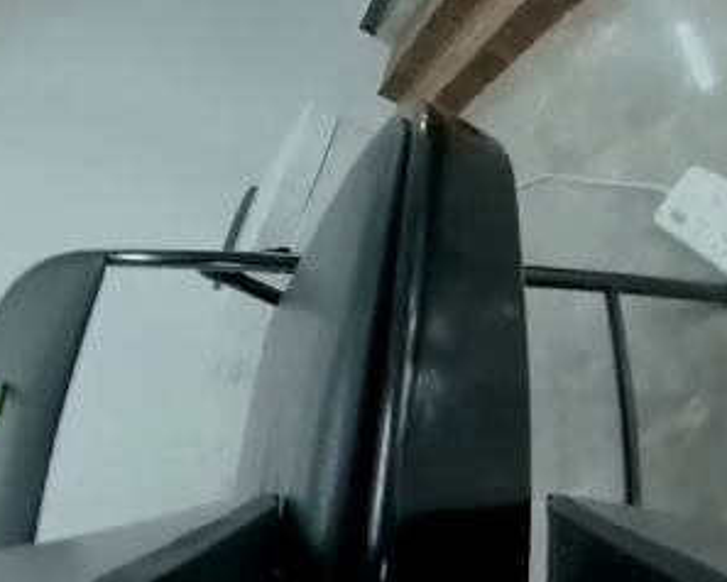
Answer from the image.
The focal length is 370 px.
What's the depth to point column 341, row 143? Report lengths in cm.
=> Roughly 54.7 centimetres
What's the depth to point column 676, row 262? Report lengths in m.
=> Roughly 0.370 metres
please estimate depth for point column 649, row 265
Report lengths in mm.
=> Roughly 407 millimetres
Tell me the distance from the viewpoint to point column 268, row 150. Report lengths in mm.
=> Roughly 1362 millimetres
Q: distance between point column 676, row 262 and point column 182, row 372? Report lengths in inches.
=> Roughly 48.6 inches
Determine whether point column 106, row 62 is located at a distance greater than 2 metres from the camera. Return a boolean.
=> False
